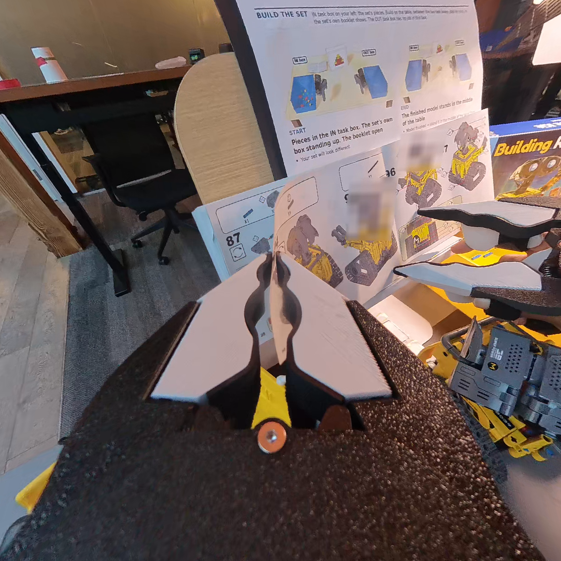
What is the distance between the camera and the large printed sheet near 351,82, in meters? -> 0.211 m.
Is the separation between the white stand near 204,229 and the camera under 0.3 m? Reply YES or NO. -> YES.
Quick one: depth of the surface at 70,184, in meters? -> 2.682 m.
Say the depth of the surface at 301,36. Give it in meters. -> 0.188 m.
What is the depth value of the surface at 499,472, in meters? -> 0.237 m.
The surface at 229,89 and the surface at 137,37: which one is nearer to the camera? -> The surface at 229,89.
